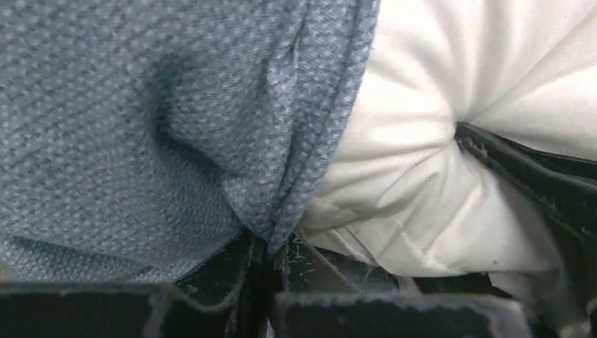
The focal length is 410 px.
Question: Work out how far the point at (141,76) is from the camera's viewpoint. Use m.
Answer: approximately 0.083 m

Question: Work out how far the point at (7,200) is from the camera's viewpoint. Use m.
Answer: approximately 0.089 m

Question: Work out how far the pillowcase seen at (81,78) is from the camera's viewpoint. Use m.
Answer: approximately 0.081 m

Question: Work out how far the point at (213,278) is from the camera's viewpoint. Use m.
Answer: approximately 0.081 m

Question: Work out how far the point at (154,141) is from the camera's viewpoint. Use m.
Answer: approximately 0.096 m

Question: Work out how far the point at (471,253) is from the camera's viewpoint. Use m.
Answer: approximately 0.143 m

